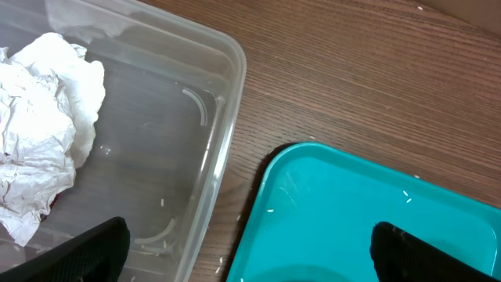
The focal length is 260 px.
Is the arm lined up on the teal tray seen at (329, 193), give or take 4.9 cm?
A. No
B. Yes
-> A
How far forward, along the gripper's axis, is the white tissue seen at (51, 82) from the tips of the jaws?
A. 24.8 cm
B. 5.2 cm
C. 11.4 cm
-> C
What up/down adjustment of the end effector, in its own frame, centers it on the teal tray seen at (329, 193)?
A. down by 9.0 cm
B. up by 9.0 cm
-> A
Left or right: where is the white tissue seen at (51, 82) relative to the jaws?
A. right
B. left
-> B
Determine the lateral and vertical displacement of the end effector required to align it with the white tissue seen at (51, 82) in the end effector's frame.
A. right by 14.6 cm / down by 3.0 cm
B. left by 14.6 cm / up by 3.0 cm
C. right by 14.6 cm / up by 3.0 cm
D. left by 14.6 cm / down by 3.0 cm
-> B
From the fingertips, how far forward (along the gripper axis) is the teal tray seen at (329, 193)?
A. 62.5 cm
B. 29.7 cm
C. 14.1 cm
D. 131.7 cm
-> C
